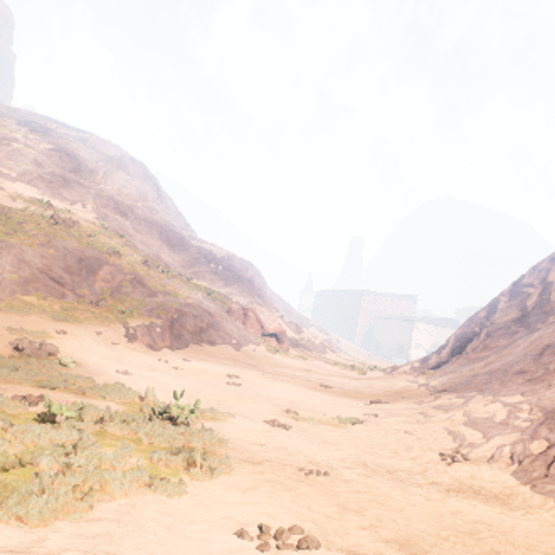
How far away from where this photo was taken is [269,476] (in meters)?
7.34

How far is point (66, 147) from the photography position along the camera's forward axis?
63.8 meters

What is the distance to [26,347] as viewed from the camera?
48.5 feet

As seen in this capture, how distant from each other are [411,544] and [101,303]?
21.1m

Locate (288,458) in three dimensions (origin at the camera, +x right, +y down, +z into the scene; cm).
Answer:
(17, 302, 863)

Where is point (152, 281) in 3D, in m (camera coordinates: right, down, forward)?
(-7.47, 0.39, 31.55)

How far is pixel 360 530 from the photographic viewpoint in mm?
5824

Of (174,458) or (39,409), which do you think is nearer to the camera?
(174,458)

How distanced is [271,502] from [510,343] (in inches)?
859

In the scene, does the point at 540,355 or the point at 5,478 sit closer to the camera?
the point at 5,478

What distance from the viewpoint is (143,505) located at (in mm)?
5321

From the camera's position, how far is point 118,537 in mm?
4492

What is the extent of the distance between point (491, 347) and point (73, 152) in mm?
52760

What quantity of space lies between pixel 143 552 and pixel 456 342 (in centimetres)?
3108

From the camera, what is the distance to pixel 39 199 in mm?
42669

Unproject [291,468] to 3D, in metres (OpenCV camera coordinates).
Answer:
(0.21, 2.97, 8.03)

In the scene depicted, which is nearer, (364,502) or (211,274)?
(364,502)

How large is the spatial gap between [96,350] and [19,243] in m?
10.2

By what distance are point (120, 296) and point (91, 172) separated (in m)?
39.7

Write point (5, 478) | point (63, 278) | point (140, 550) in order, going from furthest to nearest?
1. point (63, 278)
2. point (5, 478)
3. point (140, 550)

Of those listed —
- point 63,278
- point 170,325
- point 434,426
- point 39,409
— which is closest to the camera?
point 39,409

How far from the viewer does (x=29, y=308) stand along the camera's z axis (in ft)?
69.0

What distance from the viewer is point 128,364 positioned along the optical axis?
678 inches
